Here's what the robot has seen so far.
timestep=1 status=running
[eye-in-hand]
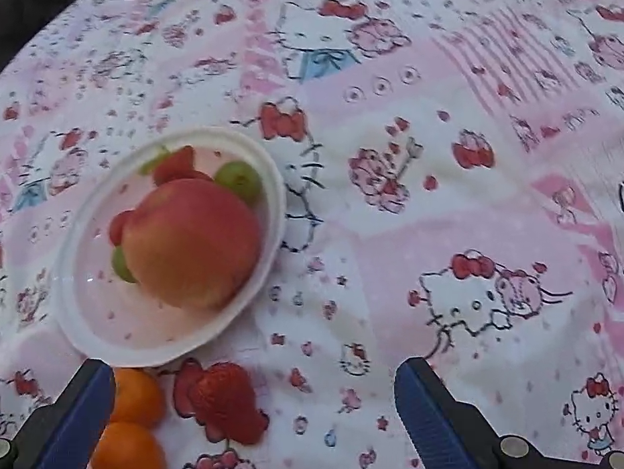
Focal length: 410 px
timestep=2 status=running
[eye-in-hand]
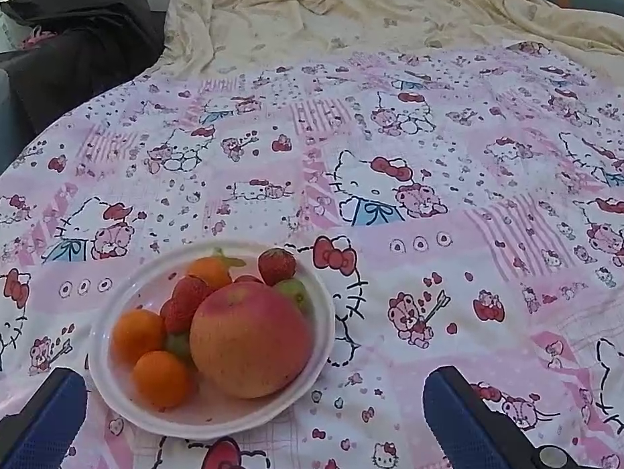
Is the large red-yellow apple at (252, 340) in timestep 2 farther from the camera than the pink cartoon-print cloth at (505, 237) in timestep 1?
yes
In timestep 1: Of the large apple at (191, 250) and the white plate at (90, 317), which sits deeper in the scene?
the white plate
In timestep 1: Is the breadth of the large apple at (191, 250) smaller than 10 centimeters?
yes
